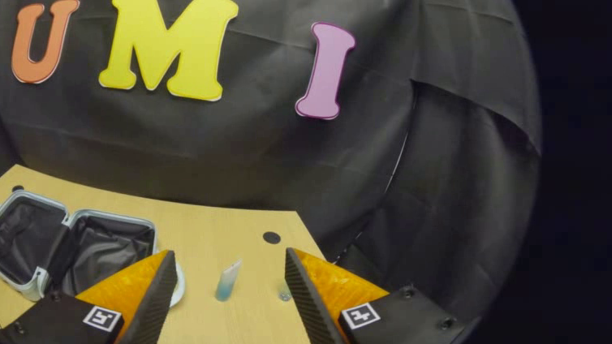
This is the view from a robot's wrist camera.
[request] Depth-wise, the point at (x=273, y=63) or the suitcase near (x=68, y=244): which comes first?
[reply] suitcase near (x=68, y=244)
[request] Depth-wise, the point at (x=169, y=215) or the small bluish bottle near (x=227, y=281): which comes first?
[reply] small bluish bottle near (x=227, y=281)
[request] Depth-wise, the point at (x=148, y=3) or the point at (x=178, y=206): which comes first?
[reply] point at (x=148, y=3)
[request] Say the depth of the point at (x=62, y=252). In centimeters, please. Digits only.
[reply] 33.8
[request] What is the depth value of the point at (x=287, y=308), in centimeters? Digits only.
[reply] 51.6
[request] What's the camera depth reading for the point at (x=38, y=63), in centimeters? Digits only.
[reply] 38.0
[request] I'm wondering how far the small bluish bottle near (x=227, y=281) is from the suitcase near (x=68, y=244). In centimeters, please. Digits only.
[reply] 38.1
